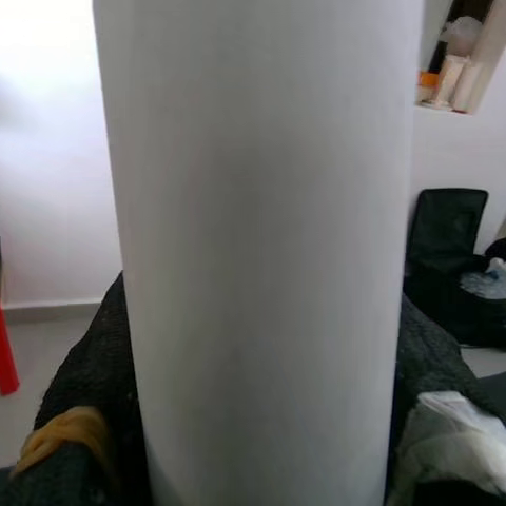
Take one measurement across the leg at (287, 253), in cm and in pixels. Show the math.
Physical span ≈ 4.1 cm
Edge pixels: (121, 253), (403, 253)
Apparent span = 403 − 121 = 282 px
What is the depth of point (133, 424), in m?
0.061
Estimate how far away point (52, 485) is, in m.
0.055
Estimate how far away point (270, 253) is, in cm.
5.6
